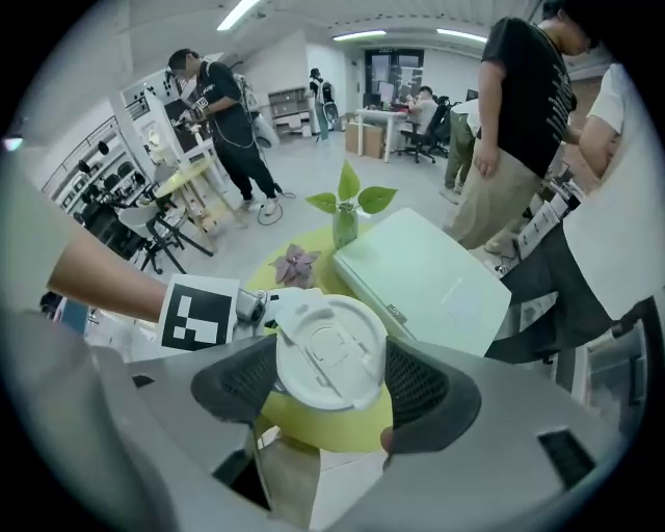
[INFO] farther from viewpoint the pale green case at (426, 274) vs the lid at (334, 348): the pale green case
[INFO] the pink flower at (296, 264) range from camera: 0.30 metres
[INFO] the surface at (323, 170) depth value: 2.13 metres
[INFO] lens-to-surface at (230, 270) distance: 1.24 metres
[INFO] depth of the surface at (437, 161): 2.33 metres
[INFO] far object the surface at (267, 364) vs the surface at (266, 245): the surface at (266, 245)
